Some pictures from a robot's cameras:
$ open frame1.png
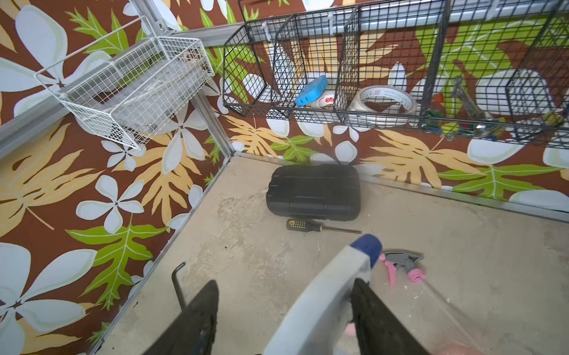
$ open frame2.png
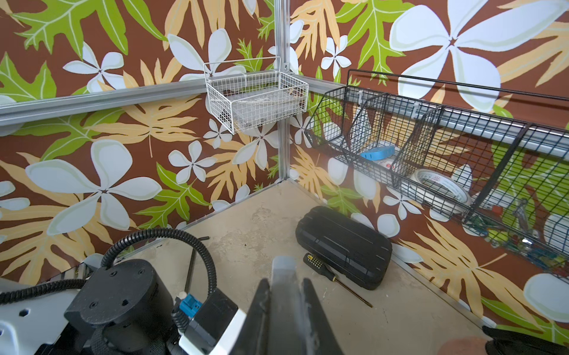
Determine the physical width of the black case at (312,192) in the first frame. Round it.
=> The black case at (312,192) in the first frame: about 0.14 m.
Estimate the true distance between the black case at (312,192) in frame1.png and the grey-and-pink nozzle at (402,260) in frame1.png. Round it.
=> 0.24 m or so.
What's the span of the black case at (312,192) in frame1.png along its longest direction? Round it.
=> It's 0.24 m long.
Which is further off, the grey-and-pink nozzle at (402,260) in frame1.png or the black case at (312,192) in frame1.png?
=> The black case.
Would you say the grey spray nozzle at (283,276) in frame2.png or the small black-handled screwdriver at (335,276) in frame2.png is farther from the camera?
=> The small black-handled screwdriver, it's more distant.
